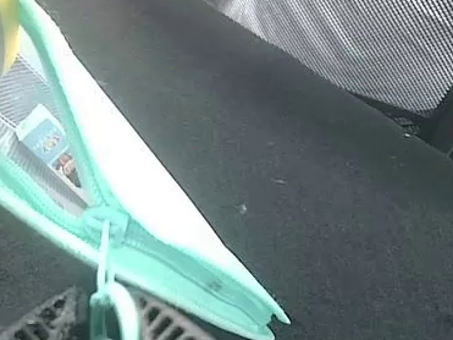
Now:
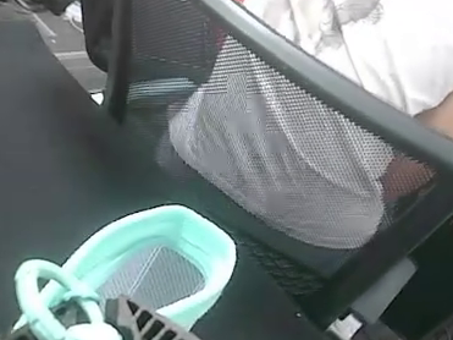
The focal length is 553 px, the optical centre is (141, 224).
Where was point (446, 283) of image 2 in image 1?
out of view
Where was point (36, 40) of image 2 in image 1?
out of view
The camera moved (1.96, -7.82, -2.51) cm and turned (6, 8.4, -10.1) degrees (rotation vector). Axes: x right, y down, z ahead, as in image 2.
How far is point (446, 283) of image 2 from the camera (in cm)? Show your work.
In image 1: out of view, so can't triangulate
Depth by eye: about 106.5 cm
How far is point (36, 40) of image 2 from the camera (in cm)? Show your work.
In image 1: out of view, so can't triangulate
Depth by eye: about 67.6 cm
